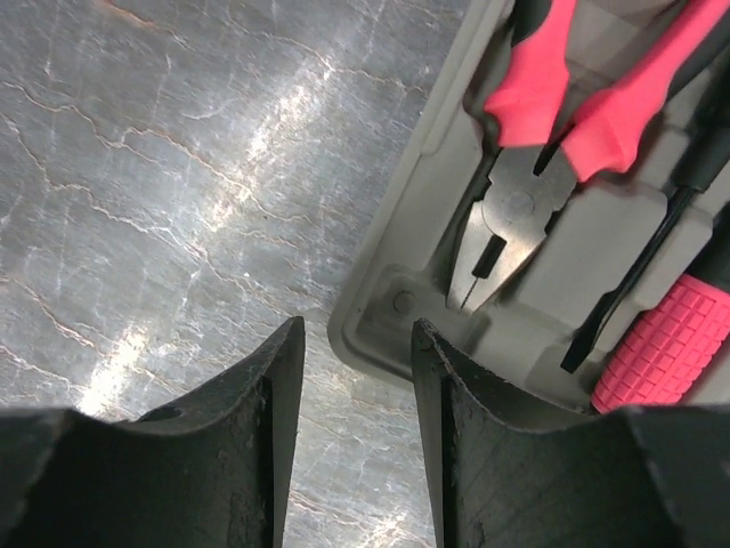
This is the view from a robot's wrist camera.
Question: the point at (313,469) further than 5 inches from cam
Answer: Yes

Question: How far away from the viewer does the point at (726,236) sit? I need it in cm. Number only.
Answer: 13.0

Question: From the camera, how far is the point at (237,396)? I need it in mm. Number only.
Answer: 84

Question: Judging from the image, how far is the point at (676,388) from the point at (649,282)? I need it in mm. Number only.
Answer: 35

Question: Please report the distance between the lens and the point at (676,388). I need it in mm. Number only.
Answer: 139

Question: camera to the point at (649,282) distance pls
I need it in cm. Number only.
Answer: 13.6

